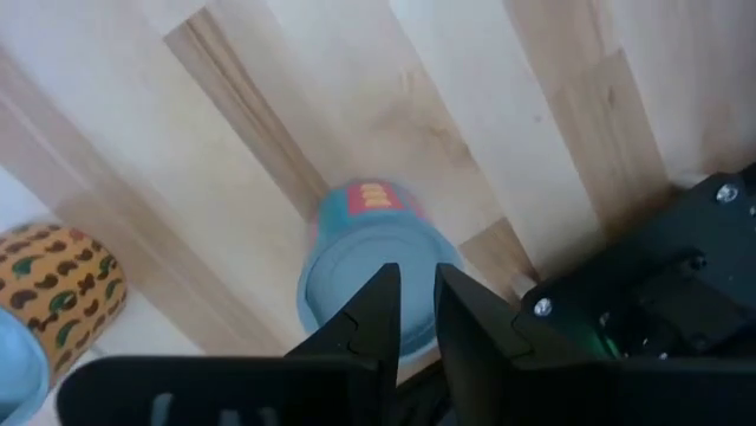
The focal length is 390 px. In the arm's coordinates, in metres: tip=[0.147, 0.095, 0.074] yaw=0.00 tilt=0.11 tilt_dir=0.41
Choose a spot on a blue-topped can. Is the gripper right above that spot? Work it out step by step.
Blue-topped can: at (352, 265)
Spot straight below the gripper: (401, 236)
Offset right in the picture ≈ -0.019 m
Offset up in the picture ≈ -0.011 m
Picture right, in the arm's axes = (cos(yaw), sin(yaw)) = (cos(0.00), sin(0.00)) = (1.000, 0.000)
Picture up, in the arm's axes = (-sin(yaw), cos(yaw)) = (0.000, 1.000)
Move = offset right · picture right + offset up · picture up = -0.019 · (1.000, 0.000) + (-0.011) · (0.000, 1.000) = (-0.019, -0.011) m
New position = tip + move = (0.147, 0.095) + (-0.019, -0.011) = (0.128, 0.084) m
Length of the move = √((-0.019)² + (-0.011)²) = 0.022 m
Lined up (within 0.02 m)? 0.022 ≥ 0.02, so no
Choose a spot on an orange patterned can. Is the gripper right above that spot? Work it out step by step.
Orange patterned can: at (53, 295)
Spot straight below the gripper: (401, 236)
Offset right in the picture ≈ -0.133 m
Offset up in the picture ≈ -0.022 m
Picture right, in the arm's axes = (cos(yaw), sin(yaw)) = (cos(0.00), sin(0.00)) = (1.000, 0.000)
Picture up, in the arm's axes = (-sin(yaw), cos(yaw)) = (0.000, 1.000)
Move = offset right · picture right + offset up · picture up = -0.133 · (1.000, 0.000) + (-0.022) · (0.000, 1.000) = (-0.133, -0.022) m
New position = tip + move = (0.147, 0.095) + (-0.133, -0.022) = (0.014, 0.073) m
Length of the move = √((-0.133)² + (-0.022)²) = 0.135 m
Lined up (within 0.02 m)? 0.135 ≥ 0.02, so no
